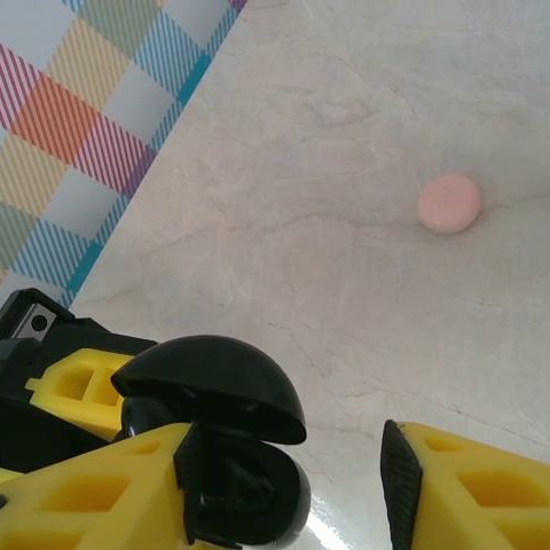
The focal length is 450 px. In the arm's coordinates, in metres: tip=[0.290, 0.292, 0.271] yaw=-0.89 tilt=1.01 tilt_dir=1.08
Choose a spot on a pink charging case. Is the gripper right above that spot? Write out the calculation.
Pink charging case: at (452, 204)
Where the gripper would land: (291, 446)
Gap right in the image ≈ 0.006 m
Gap up in the image ≈ 0.193 m
Image right, in the arm's axes = (cos(yaw), sin(yaw)) = (cos(-0.89), sin(-0.89)) = (0.629, -0.777)
Image up, in the arm's axes = (-sin(yaw), cos(yaw)) = (0.777, 0.629)
Move = gap right × image right + gap up × image up = 0.006 × (0.629, -0.777) + 0.193 × (0.777, 0.629) = (0.154, 0.117) m
Goal = tip + move = (0.290, 0.292) + (0.154, 0.117) = (0.444, 0.409) m
Distance to move = √(0.154² + 0.117²) = 0.193 m
Lined up (within 0.02 m)? 0.193 ≥ 0.02, so no
